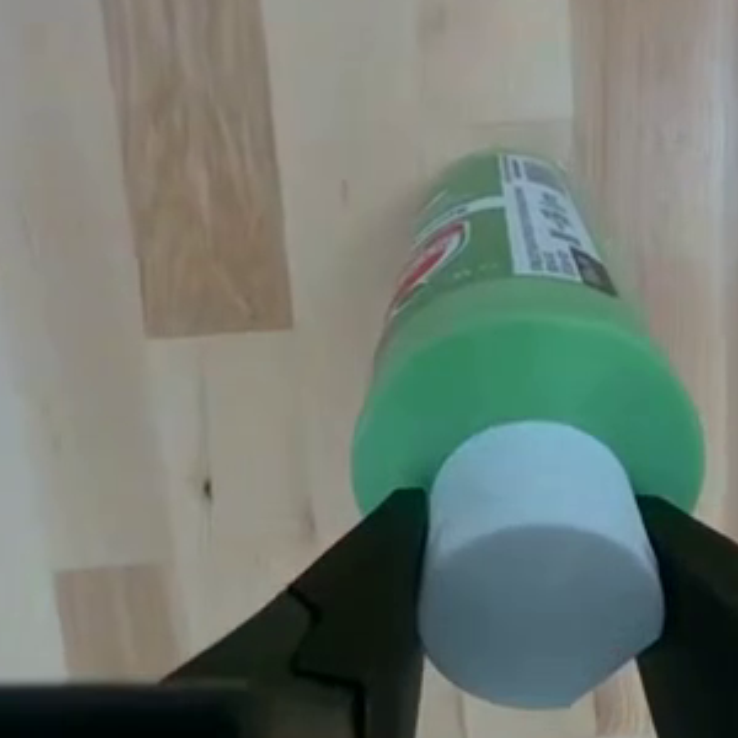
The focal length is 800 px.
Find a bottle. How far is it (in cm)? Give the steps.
Position in the image: (532, 414)
Edges: (361, 501), (668, 363)
Apparent size = √((668 − 361)² + (501 − 363)²) = 337 px
True size ≈ 4.6 cm
Depth = focal length × true size ÷ apparent size = 800 × 4.6 ÷ 337 = 10.9 cm
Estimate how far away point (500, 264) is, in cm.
12.2
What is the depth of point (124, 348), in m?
0.248
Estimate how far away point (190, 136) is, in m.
0.235
